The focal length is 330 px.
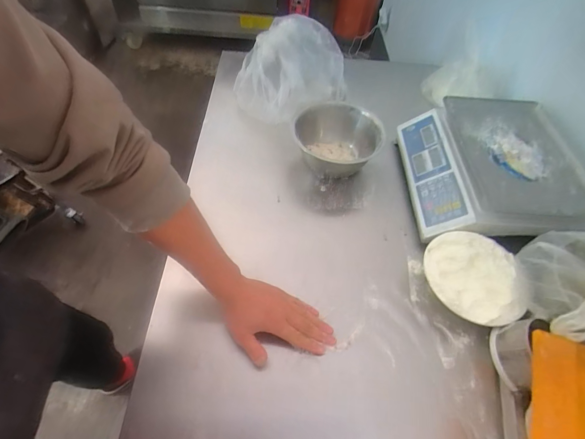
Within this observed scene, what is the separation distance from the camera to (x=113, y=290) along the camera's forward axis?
1.47 metres

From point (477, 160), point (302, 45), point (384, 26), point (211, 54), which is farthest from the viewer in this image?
point (211, 54)

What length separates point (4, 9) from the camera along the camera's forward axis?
23.6cm

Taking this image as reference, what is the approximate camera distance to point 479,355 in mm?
542

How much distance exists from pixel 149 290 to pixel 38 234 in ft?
2.13

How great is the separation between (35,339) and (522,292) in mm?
799

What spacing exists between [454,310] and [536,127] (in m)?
0.45

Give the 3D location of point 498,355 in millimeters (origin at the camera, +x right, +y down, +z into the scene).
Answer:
(312, 206, 505)

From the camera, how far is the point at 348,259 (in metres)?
0.63

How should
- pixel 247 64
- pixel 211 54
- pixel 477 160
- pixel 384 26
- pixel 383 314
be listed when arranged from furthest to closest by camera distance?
pixel 211 54, pixel 384 26, pixel 247 64, pixel 477 160, pixel 383 314

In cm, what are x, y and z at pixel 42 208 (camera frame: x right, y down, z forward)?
(-110.9, -4.7, 147.8)

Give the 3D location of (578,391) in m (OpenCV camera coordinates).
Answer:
(0.359, 0.216, 0.419)

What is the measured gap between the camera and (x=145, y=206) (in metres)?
0.40

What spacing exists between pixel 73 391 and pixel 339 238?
3.797ft

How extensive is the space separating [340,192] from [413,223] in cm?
16.5

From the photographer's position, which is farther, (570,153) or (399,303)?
(570,153)

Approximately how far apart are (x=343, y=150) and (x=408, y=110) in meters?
0.40

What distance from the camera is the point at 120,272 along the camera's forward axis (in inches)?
58.47

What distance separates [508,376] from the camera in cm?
49.0

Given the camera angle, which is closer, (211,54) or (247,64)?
(247,64)

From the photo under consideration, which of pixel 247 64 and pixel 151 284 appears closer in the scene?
pixel 247 64

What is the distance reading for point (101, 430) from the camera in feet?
3.75

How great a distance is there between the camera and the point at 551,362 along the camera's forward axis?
43.3cm
